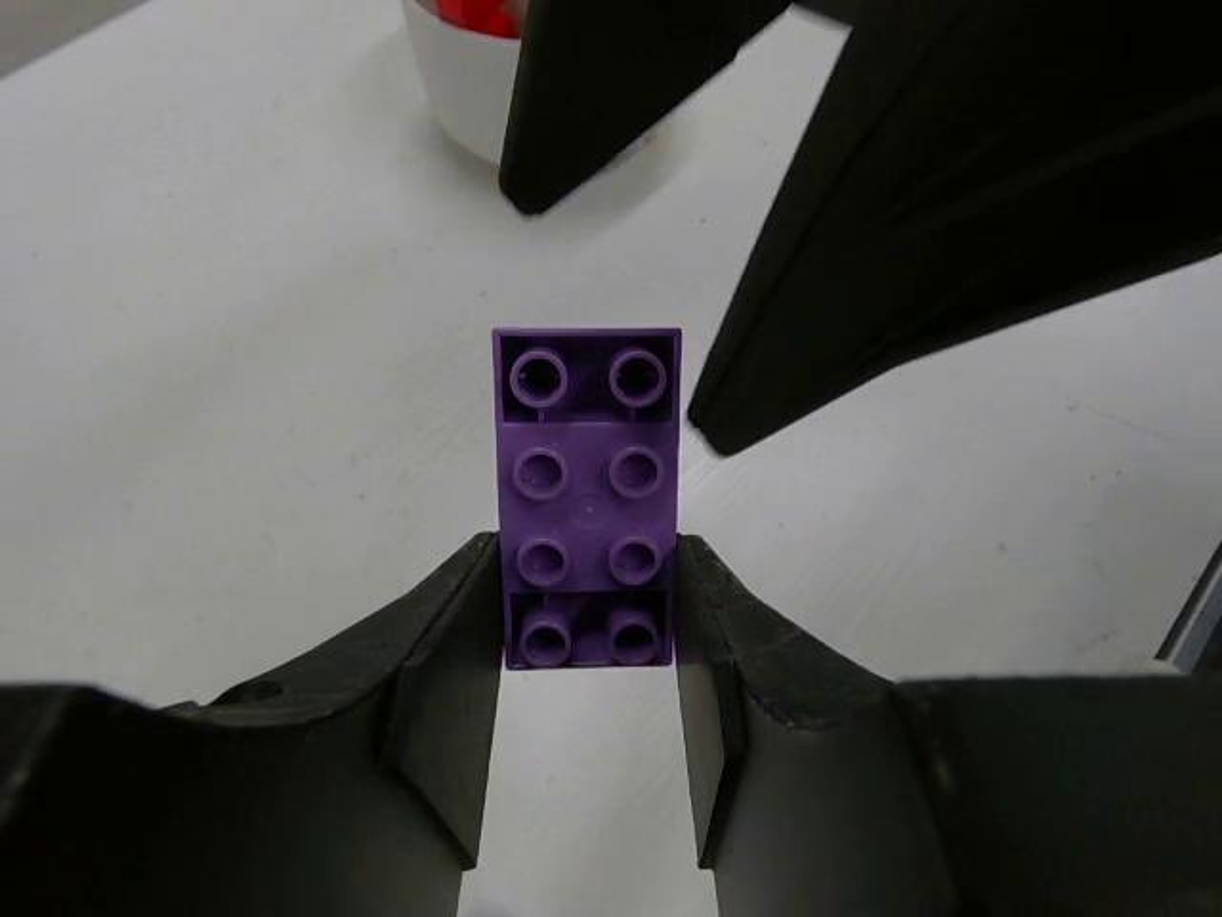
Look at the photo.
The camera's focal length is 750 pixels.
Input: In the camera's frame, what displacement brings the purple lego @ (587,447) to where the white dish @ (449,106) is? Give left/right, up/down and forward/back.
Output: 82 mm to the left, 187 mm up, 256 mm forward
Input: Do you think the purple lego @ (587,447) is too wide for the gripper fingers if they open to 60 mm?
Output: no
